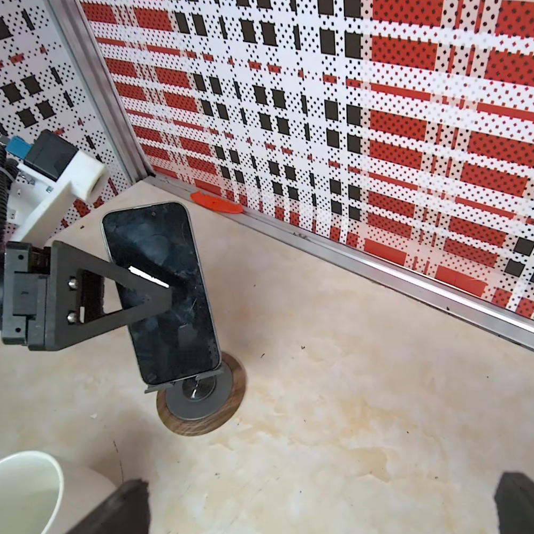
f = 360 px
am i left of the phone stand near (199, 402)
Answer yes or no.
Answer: no
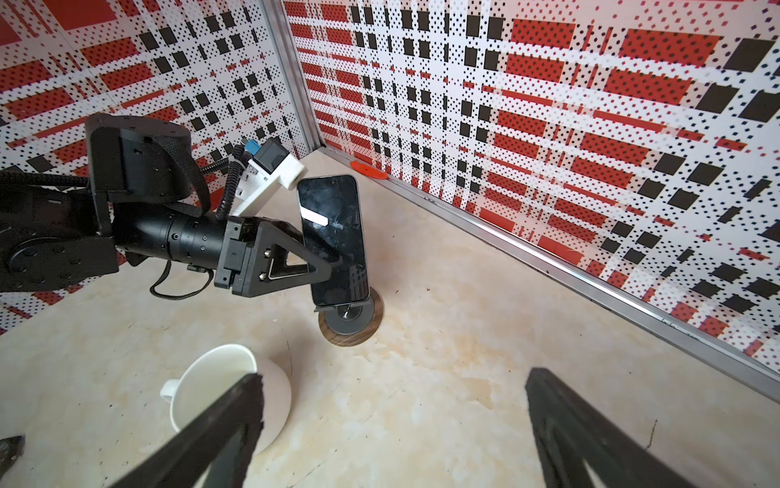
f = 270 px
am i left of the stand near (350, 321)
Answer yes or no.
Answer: no
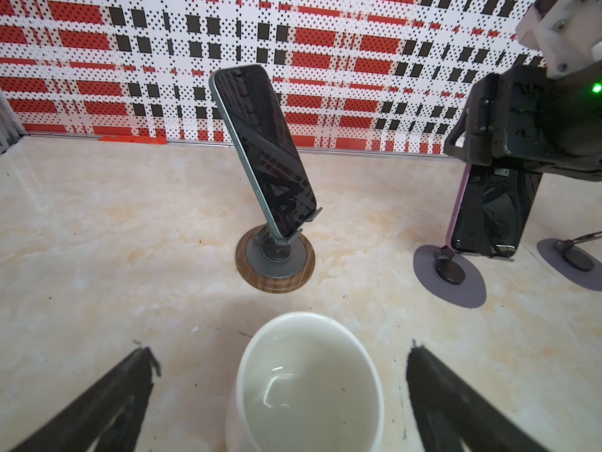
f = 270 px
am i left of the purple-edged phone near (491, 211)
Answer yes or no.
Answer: yes
